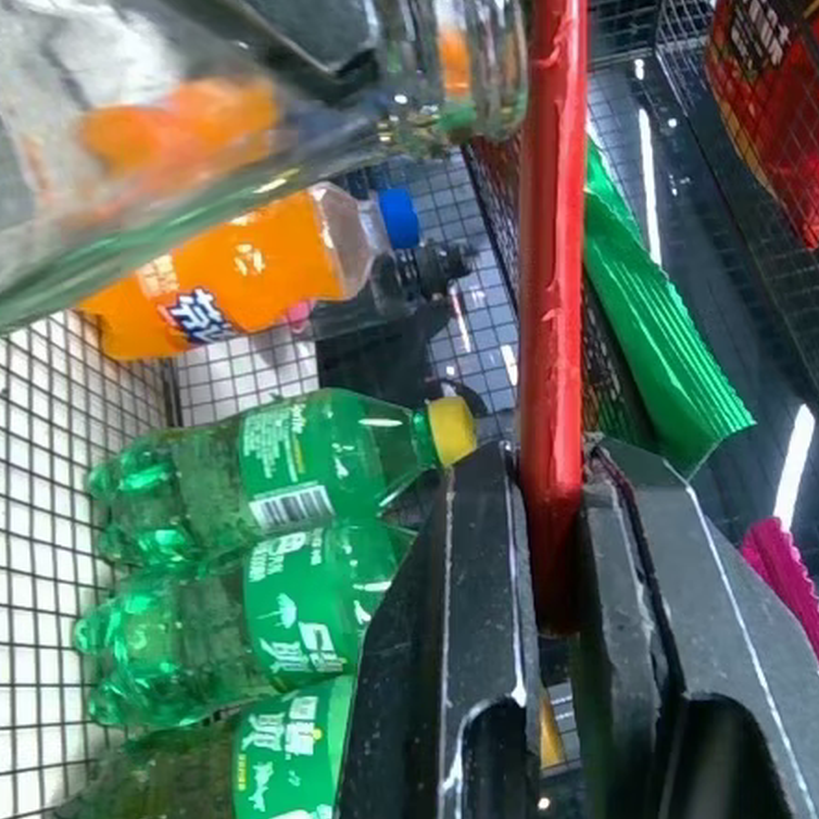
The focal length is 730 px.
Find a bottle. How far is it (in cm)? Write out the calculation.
Location: (310, 460)
Edges: (105, 510), (473, 423)
Size in the image = √((473 - 105)² + (510 - 423)²) = 378 px
True size ≈ 15.9 cm
Distance from the camera = focal length × true size / size in the image = 730 × 15.9 / 378 = 30.7 cm
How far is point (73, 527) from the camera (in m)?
0.29
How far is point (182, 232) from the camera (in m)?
0.09
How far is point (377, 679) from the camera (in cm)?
6.3
